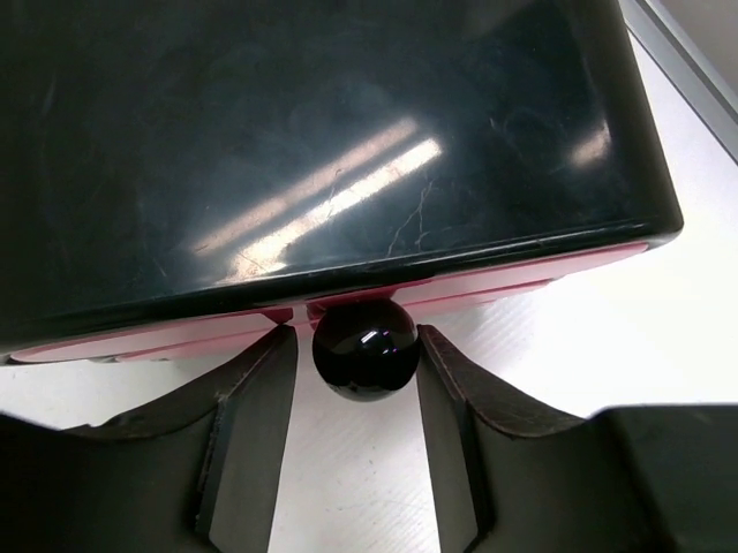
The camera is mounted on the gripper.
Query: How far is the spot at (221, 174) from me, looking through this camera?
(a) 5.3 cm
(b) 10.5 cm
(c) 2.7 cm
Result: b
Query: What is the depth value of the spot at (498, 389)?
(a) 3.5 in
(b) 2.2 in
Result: a
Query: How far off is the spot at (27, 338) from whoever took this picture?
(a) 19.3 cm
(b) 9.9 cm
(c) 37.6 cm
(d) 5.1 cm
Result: b
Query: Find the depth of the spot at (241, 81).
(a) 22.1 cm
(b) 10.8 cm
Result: b
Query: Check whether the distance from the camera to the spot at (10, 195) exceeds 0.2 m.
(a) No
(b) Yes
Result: a
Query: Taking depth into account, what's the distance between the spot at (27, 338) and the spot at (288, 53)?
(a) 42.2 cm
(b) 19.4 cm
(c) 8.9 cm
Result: c
